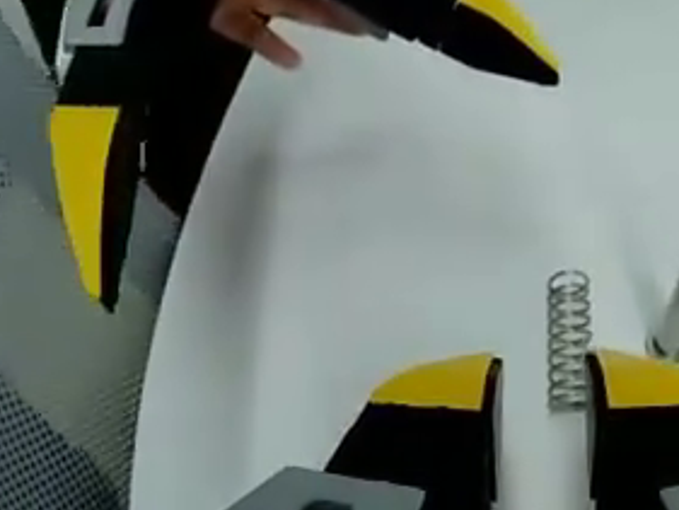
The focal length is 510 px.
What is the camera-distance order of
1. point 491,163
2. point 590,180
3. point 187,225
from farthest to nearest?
point 187,225 → point 491,163 → point 590,180

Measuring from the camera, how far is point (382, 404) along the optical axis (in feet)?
0.308

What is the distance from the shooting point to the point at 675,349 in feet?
0.479

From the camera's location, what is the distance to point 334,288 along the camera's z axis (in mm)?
217

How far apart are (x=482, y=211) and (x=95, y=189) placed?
16.3cm

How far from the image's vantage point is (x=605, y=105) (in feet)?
0.794

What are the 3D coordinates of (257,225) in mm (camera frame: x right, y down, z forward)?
(-41, -13, 253)

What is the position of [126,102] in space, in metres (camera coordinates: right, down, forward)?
(-0.058, -0.035, 0.123)

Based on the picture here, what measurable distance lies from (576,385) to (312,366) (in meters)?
0.096

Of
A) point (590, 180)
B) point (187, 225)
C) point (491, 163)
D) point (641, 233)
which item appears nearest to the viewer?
point (641, 233)

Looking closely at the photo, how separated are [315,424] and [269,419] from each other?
0.018 metres

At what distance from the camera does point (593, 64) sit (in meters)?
0.268

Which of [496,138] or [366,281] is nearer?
[366,281]

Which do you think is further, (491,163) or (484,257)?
(491,163)

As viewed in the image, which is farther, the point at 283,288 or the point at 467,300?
the point at 283,288

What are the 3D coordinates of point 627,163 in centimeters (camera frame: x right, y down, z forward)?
(13.6, -4.1, 21.3)

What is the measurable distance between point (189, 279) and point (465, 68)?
0.204 metres

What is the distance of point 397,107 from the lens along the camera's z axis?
0.285 metres

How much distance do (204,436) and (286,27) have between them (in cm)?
32.1

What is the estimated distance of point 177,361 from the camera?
214 millimetres

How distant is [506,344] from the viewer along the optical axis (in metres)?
0.178

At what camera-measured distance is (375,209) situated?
0.239 metres

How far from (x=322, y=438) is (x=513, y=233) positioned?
116mm
